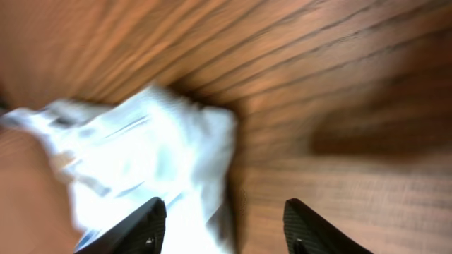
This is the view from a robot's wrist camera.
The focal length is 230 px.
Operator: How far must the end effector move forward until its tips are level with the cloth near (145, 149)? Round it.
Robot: 0.06m forward.
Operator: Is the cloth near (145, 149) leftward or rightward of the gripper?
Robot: Left.
